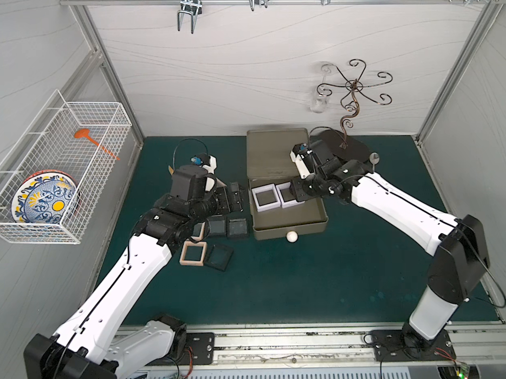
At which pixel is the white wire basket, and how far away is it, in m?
(50, 185), 0.633 m
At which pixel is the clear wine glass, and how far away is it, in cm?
(325, 70), 97.4 cm
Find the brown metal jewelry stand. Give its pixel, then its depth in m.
(341, 145), 1.187 m
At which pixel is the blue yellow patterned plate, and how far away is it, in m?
(43, 196), 0.633 m
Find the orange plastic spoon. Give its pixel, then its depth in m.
(83, 133), 0.794 m
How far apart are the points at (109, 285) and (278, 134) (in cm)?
64.9
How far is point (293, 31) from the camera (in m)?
0.93
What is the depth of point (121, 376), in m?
0.48
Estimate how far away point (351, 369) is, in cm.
73.1
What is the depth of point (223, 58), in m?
0.99
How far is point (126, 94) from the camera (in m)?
1.09
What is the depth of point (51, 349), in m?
0.38
